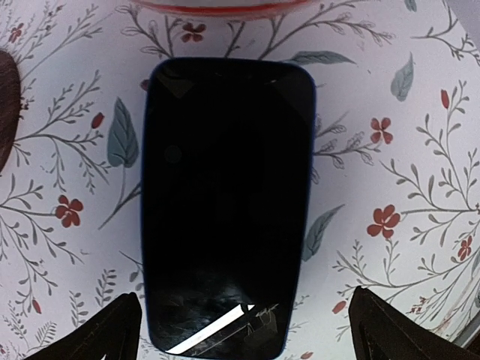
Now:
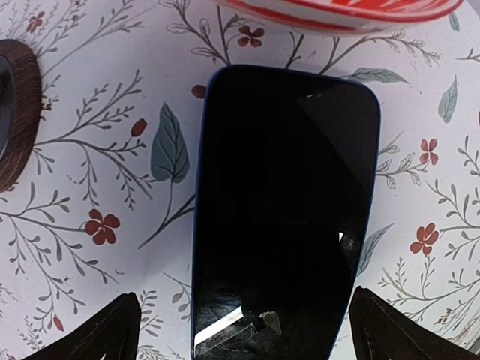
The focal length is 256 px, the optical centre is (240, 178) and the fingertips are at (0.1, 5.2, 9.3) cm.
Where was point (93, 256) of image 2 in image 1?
[62, 238]
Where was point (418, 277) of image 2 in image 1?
[380, 262]
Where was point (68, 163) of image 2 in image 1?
[41, 155]
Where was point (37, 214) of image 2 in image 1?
[17, 203]
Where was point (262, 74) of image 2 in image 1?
[198, 64]
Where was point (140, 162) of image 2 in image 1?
[99, 150]
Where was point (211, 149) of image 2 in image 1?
[152, 134]
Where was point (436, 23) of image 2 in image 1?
[389, 4]
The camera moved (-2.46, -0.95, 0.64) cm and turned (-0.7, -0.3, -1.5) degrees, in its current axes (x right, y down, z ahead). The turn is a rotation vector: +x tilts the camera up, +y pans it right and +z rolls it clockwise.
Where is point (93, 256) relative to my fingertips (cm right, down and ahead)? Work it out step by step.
Same point in image 1: (62, 238)
Lens distortion: too large to triangulate
Depth by eye ~ 10.7 cm
Right of the camera ~ -7.2 cm
Down from the camera ~ 3.8 cm
From the fingertips = (right, down, depth) - fingertips = (-7.2, 3.8, 10.7) - (0.1, 5.2, 9.3) = (-7.3, -1.4, 1.4) cm
Between the fingers? no
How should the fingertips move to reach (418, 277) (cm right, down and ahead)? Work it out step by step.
Same point in image 1: (380, 262)
Lens distortion: too large to triangulate
Depth by eye ~ 11.0 cm
Right of the camera ~ 9.7 cm
Down from the camera ~ 5.5 cm
From the fingertips = (right, down, depth) - fingertips = (9.7, 5.5, 11.0) - (0.1, 5.2, 9.3) = (9.6, 0.3, 1.7) cm
Between the fingers? no
